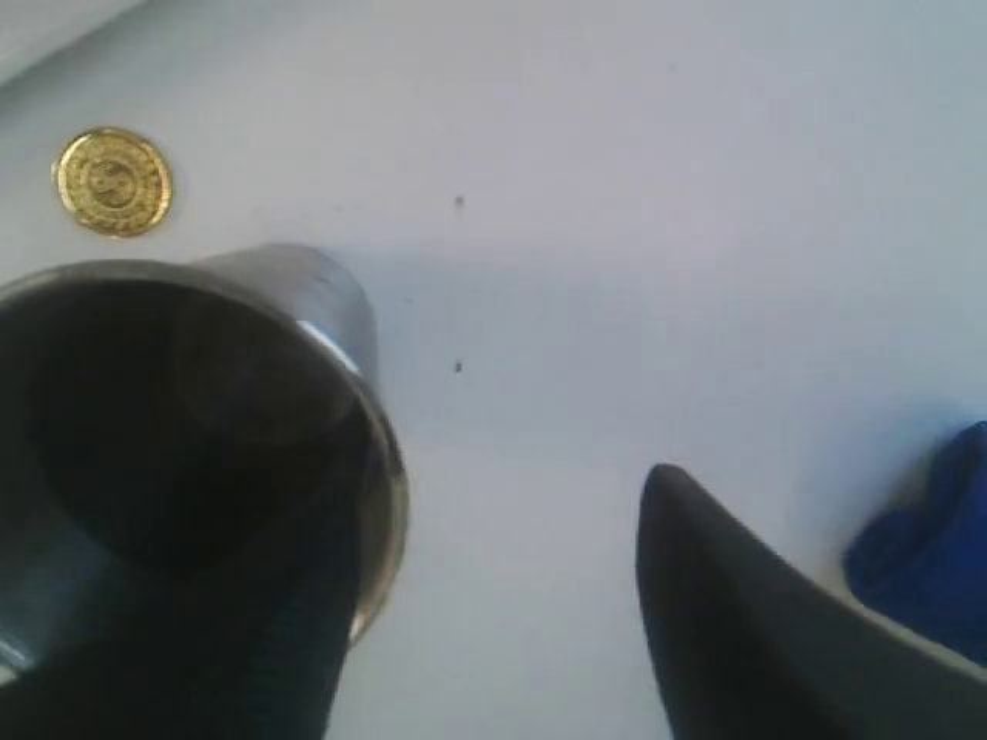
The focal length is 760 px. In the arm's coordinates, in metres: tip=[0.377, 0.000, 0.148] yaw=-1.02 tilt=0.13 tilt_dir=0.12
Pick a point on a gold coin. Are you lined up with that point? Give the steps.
Gold coin: at (111, 173)
Spot straight below the gripper: (468, 336)
Error right in the image ~ -0.110 m
Error up in the image ~ 0.051 m
Image right, in the arm's axes = (cos(yaw), sin(yaw)) = (cos(-1.02), sin(-1.02)) = (0.523, -0.852)
Image up, in the arm's axes = (-sin(yaw), cos(yaw)) = (0.852, 0.523)
Move = error right * image right + error up * image up = -0.110 * (0.523, -0.852) + 0.051 * (0.852, 0.523) = (-0.014, 0.120) m
Goal = tip + move = (0.377, 0.000) + (-0.014, 0.120) = (0.363, 0.120) m
Length of the move = sqrt((-0.014)**2 + 0.120**2) = 0.121 m
Lined up (within 0.02 m)? 0.121 >= 0.02, so no
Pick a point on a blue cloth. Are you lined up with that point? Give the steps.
Blue cloth: at (916, 563)
Spot straight below the gripper: (468, 336)
Error right in the image ~ 0.153 m
Error up in the image ~ -0.073 m
Image right, in the arm's axes = (cos(yaw), sin(yaw)) = (cos(-1.02), sin(-1.02)) = (0.523, -0.852)
Image up, in the arm's axes = (-sin(yaw), cos(yaw)) = (0.852, 0.523)
Move = error right * image right + error up * image up = 0.153 * (0.523, -0.852) + (-0.073) * (0.852, 0.523) = (0.018, -0.169) m
Goal = tip + move = (0.377, 0.000) + (0.018, -0.169) = (0.395, -0.169) m
Length of the move = sqrt(0.018**2 + (-0.169)**2) = 0.170 m
Lined up (within 0.02 m)? 0.170 >= 0.02, so no
